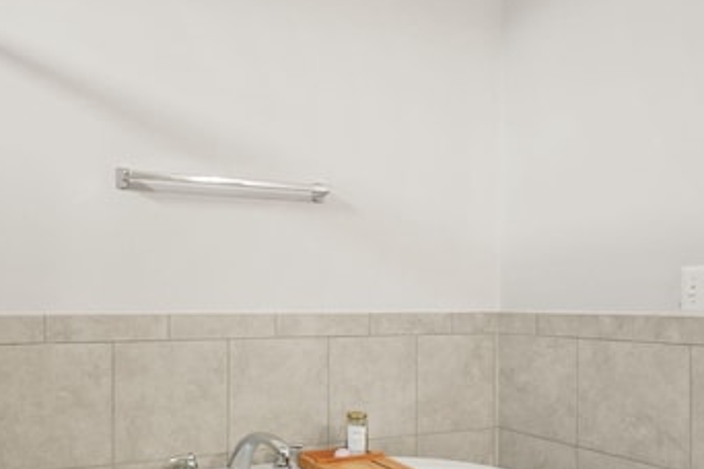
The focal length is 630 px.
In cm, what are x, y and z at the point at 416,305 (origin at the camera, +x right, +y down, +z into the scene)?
(19, 22, 197)

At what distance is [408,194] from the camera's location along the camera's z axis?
2.00 meters

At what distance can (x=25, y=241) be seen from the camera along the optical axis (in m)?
1.41

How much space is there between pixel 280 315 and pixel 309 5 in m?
0.89

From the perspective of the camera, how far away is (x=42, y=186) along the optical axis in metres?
1.45

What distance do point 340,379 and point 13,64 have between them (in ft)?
3.87

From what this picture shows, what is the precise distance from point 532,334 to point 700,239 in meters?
0.53

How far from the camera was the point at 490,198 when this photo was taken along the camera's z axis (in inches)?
85.1

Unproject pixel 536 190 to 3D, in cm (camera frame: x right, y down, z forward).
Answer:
(54, -12, 205)

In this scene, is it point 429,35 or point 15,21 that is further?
point 429,35

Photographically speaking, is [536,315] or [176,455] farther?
[536,315]

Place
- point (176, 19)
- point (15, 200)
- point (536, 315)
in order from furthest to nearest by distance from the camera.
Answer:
point (536, 315) → point (176, 19) → point (15, 200)

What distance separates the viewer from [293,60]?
1844 mm

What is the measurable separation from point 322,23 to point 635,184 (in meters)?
0.95

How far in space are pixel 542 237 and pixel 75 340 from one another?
1.37m

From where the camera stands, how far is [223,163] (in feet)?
5.60

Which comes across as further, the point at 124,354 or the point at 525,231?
the point at 525,231

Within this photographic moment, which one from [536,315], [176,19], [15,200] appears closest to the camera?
[15,200]

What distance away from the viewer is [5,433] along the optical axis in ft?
4.37

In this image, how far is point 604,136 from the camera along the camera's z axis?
1871 mm

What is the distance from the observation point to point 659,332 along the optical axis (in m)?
1.64

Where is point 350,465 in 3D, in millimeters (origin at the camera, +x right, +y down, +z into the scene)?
(-5, 594, 1588)

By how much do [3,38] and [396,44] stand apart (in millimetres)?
1113
